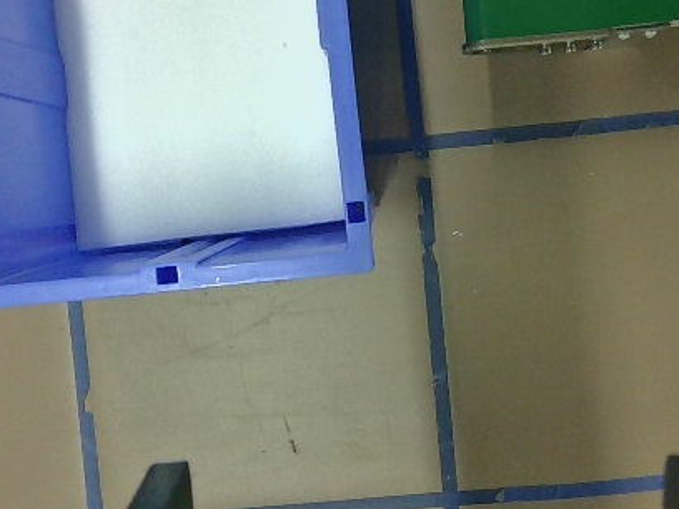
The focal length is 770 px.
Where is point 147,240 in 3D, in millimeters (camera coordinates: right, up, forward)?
(-121, 9, 490)

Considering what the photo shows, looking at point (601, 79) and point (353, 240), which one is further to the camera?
point (601, 79)

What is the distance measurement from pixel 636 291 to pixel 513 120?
0.456 feet

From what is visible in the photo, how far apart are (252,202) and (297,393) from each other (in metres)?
0.137

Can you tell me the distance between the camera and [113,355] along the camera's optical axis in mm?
536

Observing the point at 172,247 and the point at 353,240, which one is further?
the point at 172,247

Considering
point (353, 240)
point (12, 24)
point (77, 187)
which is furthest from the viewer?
point (77, 187)

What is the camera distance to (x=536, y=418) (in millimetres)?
519

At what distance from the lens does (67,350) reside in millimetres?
538

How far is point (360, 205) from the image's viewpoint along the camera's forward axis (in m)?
0.376

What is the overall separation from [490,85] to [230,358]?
0.251 m

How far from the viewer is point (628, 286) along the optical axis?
50.3cm

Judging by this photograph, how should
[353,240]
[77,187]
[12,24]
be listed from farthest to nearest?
[77,187], [12,24], [353,240]

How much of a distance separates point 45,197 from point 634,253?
37.0cm

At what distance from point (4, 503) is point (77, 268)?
22.4 centimetres

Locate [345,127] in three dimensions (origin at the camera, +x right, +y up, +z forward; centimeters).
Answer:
(0.3, 6.3, 37.7)

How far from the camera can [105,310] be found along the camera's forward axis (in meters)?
0.532

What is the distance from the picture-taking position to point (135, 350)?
534mm

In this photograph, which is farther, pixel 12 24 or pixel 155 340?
pixel 155 340

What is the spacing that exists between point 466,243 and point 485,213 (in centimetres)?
2.3

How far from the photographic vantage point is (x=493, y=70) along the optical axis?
492 millimetres

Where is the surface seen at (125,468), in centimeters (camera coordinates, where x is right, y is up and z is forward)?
(-14.6, -14.6, 54.5)

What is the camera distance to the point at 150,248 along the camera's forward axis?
49.2 centimetres
